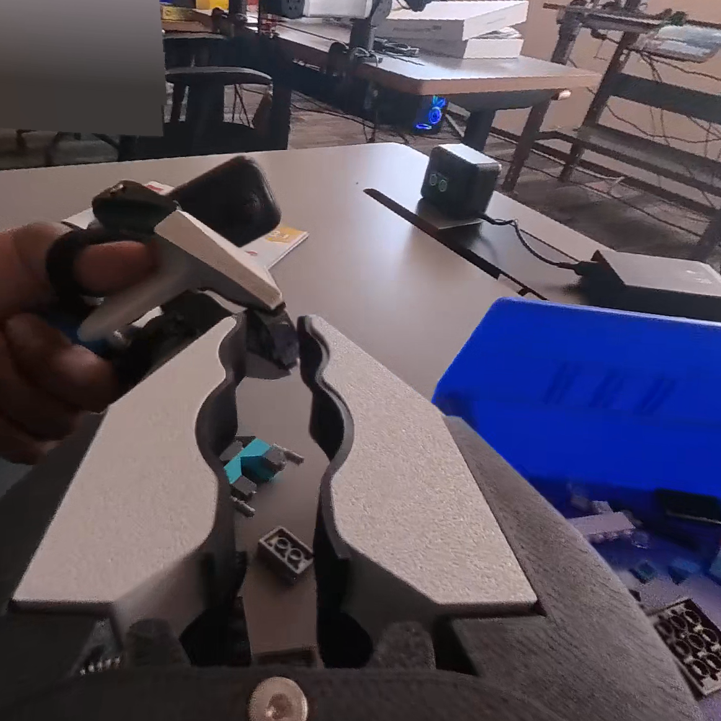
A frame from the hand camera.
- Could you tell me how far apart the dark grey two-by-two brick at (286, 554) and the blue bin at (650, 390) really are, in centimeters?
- roughly 19.4 cm
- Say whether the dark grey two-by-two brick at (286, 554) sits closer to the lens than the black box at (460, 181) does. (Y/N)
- Y
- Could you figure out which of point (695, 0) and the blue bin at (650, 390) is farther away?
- Point (695, 0) is farther.
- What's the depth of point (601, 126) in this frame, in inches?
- About 133.5 in from the camera.
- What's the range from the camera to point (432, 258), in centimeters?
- Maybe 49.9 cm.
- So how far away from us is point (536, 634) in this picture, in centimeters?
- 6.6 cm from the camera.
